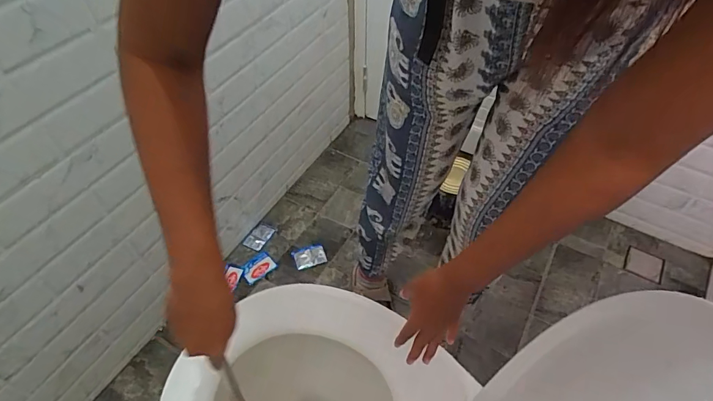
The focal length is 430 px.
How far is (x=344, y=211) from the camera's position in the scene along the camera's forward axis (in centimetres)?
131.0

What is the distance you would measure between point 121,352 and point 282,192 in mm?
599

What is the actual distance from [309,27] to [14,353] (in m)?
0.935

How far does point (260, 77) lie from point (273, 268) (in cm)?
50.6

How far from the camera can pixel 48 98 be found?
617mm

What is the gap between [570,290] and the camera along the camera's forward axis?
114.4 centimetres

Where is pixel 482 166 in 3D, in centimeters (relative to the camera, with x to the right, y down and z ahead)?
(18.0, -4.9, 61.0)

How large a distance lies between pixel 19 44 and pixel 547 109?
0.677m

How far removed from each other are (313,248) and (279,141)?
32.0 cm

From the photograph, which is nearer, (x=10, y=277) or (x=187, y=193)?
(x=187, y=193)

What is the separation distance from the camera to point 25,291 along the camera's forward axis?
70.0 centimetres

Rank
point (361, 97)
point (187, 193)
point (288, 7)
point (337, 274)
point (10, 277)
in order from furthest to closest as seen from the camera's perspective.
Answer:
point (361, 97) > point (337, 274) > point (288, 7) > point (10, 277) > point (187, 193)

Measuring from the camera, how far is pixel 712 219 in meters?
1.151

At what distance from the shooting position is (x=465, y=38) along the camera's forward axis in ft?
1.609

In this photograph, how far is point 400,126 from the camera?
24.86 inches

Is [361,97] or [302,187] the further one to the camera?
[361,97]

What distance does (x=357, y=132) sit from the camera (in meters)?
1.542

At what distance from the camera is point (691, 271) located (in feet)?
3.817

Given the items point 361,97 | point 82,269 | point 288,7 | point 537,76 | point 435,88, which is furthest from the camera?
point 361,97

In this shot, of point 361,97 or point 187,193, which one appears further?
point 361,97

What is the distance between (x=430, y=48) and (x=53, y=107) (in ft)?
1.803

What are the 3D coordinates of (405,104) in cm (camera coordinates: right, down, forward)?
(6.9, -13.6, 60.0)

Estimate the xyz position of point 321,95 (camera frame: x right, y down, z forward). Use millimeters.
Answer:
(-107, -325, 1318)
